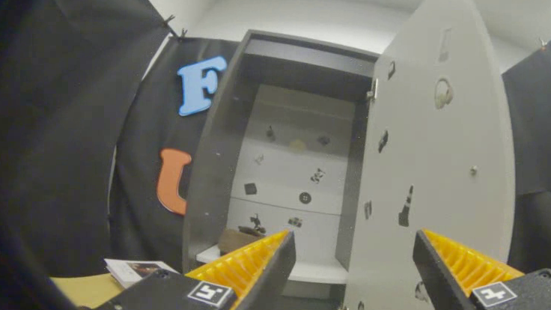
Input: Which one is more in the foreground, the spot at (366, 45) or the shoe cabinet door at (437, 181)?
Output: the shoe cabinet door at (437, 181)
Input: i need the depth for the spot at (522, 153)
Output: It's about 60.3 centimeters away.
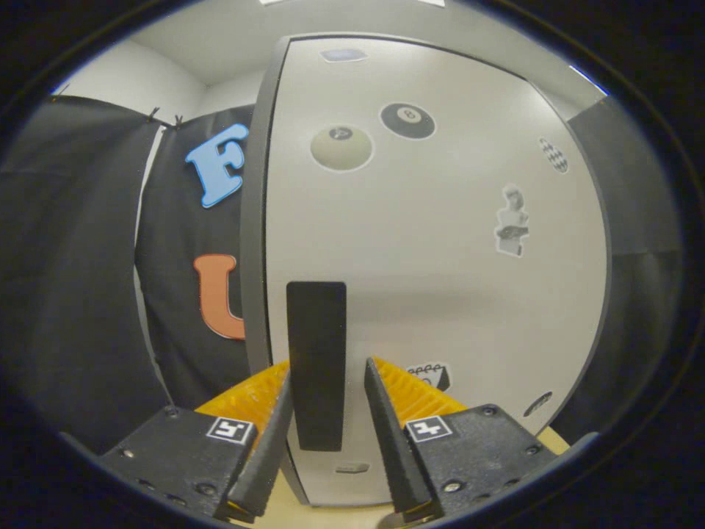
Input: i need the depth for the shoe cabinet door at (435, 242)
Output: It's about 15.8 centimeters away.
